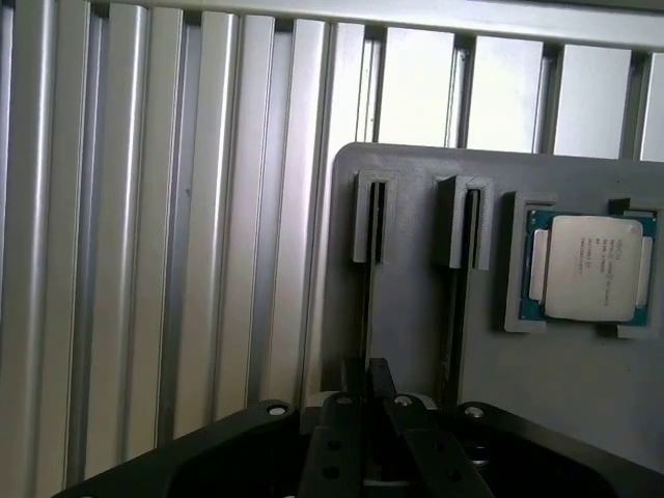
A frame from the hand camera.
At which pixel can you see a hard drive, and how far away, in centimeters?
No hard drive visible
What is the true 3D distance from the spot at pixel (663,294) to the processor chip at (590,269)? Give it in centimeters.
Approximately 3.9 centimetres
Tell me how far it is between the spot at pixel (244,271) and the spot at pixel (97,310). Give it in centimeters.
Approximately 6.8 centimetres
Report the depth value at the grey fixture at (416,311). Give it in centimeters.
Approximately 17.6 centimetres
